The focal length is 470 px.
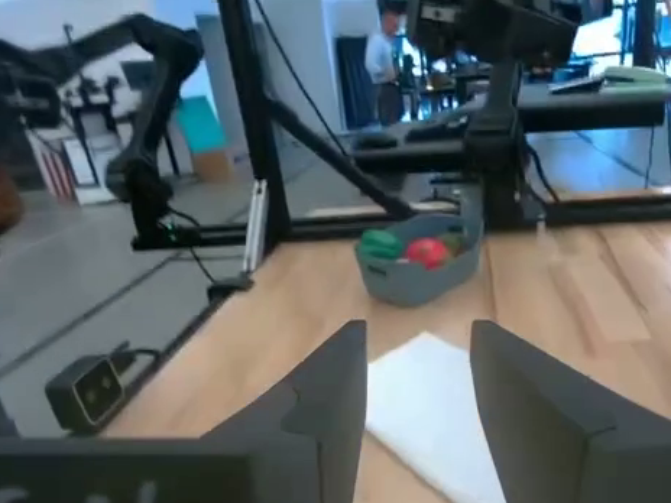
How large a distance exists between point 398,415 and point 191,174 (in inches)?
170.91

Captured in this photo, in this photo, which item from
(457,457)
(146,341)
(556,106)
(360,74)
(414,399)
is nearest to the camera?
(457,457)

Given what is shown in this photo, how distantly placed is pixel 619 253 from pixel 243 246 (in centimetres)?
57.3

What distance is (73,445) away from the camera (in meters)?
0.037

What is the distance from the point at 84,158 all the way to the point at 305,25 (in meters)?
2.351

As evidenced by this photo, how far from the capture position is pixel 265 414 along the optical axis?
65mm

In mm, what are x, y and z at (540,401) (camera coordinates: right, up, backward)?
(31, -23, -68)

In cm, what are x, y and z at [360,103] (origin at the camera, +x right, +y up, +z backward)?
(26.3, 147.4, -468.6)

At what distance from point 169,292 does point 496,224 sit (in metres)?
0.487

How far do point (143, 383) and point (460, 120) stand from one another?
0.961 meters

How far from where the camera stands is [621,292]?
47.3cm

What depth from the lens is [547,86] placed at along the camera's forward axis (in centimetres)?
105.9

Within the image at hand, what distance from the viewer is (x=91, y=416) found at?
41.2 cm

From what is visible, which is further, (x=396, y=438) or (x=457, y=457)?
(x=396, y=438)

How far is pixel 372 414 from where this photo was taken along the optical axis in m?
0.359

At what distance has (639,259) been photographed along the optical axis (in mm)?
536

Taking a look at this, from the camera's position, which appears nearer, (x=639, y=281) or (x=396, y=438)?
(x=396, y=438)

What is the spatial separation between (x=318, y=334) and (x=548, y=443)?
43.7 cm

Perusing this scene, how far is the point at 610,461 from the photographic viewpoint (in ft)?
0.169

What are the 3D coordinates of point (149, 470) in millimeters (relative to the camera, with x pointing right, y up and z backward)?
(-14, -16, -37)

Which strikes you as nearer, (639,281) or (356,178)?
(639,281)

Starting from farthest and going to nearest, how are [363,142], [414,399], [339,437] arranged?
[363,142] > [414,399] > [339,437]

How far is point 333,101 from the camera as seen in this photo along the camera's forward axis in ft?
15.795
